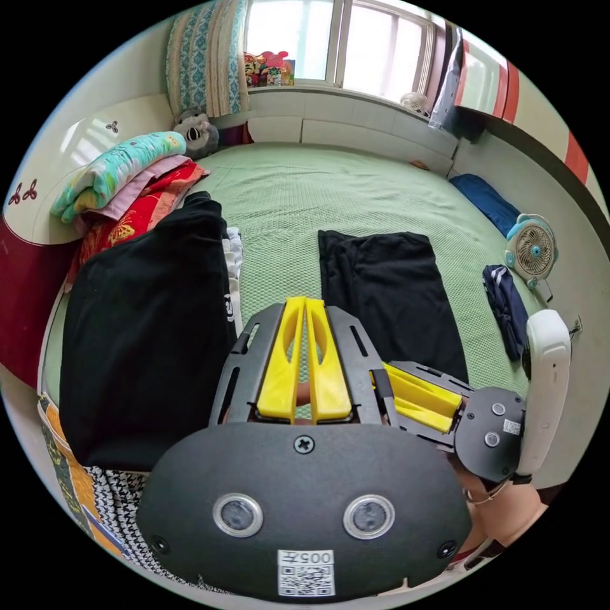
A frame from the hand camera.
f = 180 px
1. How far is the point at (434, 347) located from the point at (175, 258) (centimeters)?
41.0 cm
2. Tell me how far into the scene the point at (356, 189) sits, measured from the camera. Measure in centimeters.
56.0 cm
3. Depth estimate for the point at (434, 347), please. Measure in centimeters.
26.9 cm
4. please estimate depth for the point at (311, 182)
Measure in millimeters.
558 mm
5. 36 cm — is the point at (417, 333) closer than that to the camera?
Yes
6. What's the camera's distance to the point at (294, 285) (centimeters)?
31.9 cm
